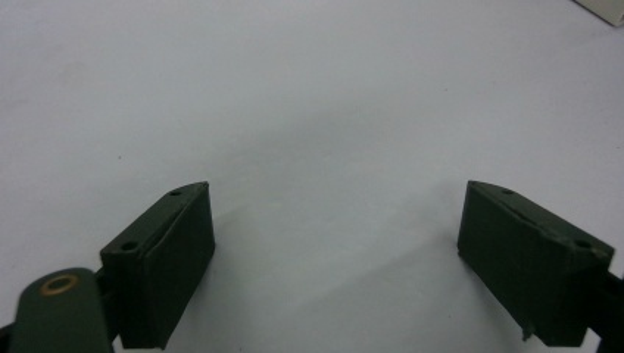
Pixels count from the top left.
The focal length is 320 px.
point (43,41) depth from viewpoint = 7.6in
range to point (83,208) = 5.5in
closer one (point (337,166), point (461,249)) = Point (461,249)
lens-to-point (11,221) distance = 5.4in
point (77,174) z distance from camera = 5.8in
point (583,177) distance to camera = 5.8in
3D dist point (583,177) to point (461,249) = 3.1in
